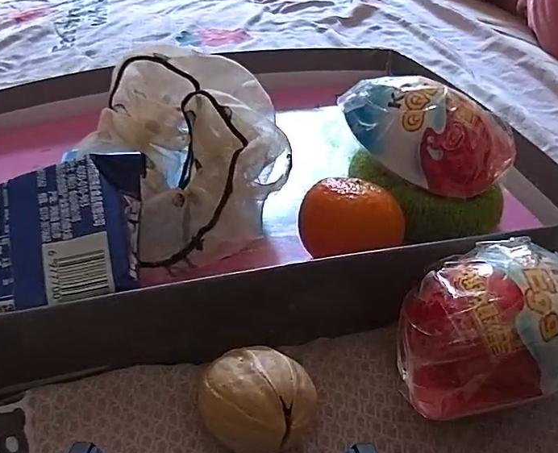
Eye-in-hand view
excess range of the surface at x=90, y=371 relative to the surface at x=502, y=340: 0.022 m
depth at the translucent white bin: Translucent white bin not visible
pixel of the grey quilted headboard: Can't see any grey quilted headboard
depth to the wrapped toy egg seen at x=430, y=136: 0.188 m
